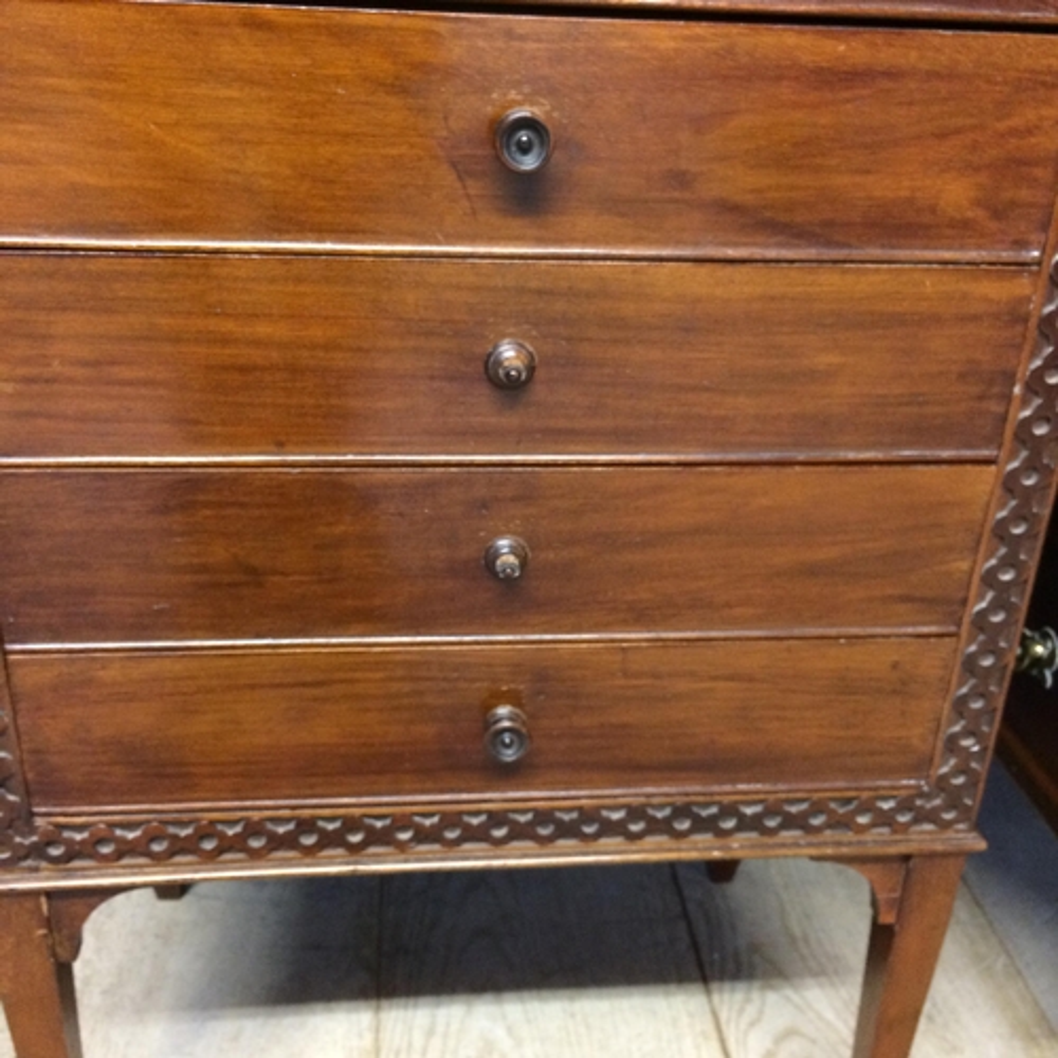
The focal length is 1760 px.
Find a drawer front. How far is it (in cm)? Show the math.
Position in the image: (449, 716)
Opposite edges: (24, 735), (938, 709)
Size in the image = sqrt((938 - 24)^2 + (735 - 709)^2) = 914 px
True size ≈ 43.0 cm
Distance = focal length * true size / size in the image = 1760 * 43.0 / 914 = 82.8 cm
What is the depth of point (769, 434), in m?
0.78
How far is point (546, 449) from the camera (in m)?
0.78
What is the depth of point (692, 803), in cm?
85.8
